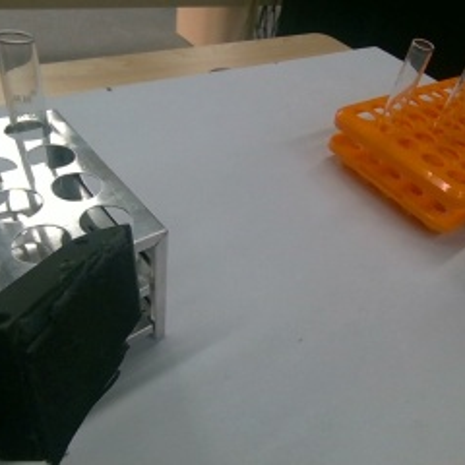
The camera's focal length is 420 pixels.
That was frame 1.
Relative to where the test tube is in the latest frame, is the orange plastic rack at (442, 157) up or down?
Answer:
down
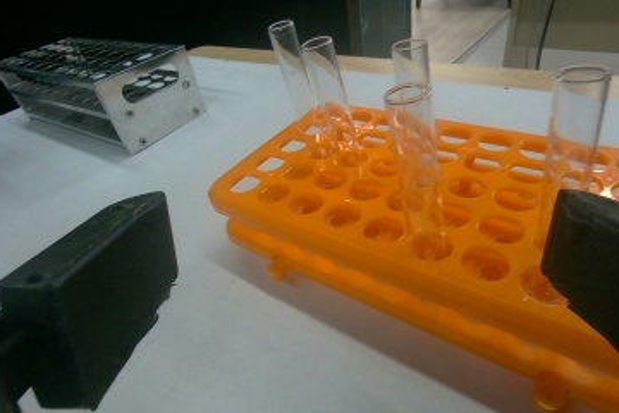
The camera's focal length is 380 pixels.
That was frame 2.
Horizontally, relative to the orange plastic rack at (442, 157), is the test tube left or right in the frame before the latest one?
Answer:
left
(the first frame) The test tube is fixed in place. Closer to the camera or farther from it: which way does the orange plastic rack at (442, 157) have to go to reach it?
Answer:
closer
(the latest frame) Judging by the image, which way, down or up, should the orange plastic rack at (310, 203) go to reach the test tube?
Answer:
up
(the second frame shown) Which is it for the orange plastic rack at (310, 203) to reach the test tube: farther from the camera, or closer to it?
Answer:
closer
